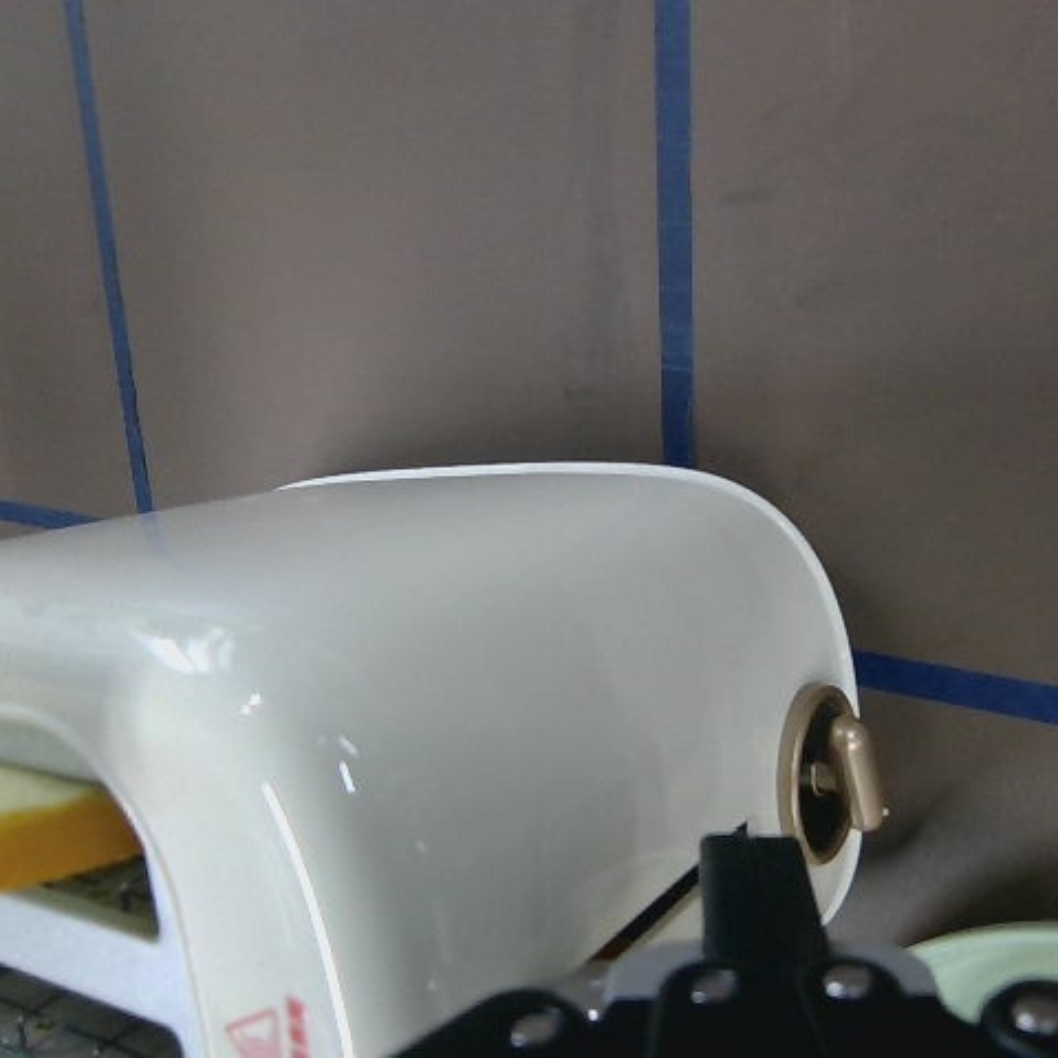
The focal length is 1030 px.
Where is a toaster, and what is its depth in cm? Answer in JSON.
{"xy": [417, 726], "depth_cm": 14.4}
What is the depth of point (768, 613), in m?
0.220
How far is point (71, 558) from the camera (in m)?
0.186
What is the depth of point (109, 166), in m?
0.371
